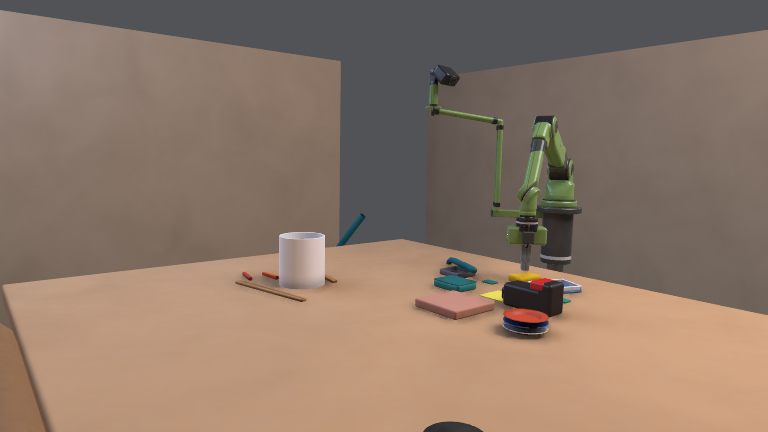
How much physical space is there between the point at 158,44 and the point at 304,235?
7.074 ft

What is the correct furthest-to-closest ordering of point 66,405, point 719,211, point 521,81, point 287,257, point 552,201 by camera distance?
point 521,81
point 719,211
point 552,201
point 287,257
point 66,405

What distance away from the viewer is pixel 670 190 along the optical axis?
3.145 meters

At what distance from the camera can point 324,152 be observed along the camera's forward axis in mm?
3888

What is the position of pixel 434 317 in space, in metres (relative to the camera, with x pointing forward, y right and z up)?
(1.228, 0.118, -0.237)

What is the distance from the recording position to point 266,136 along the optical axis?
141.14 inches

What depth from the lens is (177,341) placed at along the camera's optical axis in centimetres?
104.4

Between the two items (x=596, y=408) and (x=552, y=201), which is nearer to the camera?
(x=596, y=408)

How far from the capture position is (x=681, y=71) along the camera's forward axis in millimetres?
3059

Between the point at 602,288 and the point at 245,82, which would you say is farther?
the point at 245,82

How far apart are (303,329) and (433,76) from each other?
1192 millimetres

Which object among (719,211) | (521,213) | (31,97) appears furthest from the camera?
(719,211)

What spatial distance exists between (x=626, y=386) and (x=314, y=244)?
85.8 centimetres

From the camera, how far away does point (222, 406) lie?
78.2cm

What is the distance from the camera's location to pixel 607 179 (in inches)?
135.66

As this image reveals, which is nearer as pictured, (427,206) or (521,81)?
(521,81)

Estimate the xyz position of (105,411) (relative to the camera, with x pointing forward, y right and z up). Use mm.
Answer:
(761, -402, -282)

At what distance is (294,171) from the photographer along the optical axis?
374.8cm

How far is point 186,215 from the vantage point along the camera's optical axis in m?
3.300

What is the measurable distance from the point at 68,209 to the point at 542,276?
2.557 meters

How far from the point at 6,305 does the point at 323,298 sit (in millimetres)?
787

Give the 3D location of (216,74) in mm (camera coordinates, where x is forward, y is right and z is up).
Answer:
(3328, -1058, 893)

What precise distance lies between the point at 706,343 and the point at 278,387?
0.870 metres
